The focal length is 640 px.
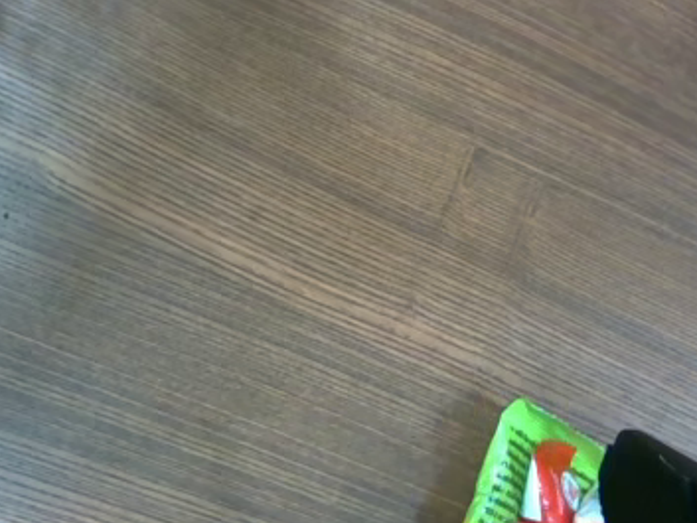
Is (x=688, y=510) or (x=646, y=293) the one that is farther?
(x=646, y=293)

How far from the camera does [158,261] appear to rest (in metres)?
0.252

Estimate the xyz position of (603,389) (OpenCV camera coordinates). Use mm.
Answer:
(114, 58, 302)

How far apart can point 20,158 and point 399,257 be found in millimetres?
161

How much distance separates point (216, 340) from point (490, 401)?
12.2 cm

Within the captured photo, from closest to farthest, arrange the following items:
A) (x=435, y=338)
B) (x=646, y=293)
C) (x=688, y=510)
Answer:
(x=688, y=510)
(x=435, y=338)
(x=646, y=293)

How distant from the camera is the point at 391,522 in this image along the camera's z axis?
26.9cm

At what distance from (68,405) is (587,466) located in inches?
8.16

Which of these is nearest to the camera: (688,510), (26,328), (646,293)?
(688,510)

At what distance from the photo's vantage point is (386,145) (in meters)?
0.284

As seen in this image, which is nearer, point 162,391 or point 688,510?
point 688,510

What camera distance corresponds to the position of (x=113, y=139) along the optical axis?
9.90 inches

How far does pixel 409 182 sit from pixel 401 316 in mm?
59

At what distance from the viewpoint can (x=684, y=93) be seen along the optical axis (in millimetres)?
330

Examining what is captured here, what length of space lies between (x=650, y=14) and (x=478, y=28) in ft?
0.311

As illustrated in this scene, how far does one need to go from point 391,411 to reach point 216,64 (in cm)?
16.4

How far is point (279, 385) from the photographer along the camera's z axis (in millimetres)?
261

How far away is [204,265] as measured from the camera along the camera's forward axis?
257 mm

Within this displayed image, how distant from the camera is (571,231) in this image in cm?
30.5

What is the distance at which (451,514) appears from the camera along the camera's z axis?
276mm

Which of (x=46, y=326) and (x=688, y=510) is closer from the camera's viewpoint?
(x=688, y=510)

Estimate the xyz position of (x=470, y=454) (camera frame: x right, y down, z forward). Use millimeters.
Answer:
(51, 82, 281)

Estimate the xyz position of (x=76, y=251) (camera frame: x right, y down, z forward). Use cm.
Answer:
(-10.8, -0.4, 24.4)
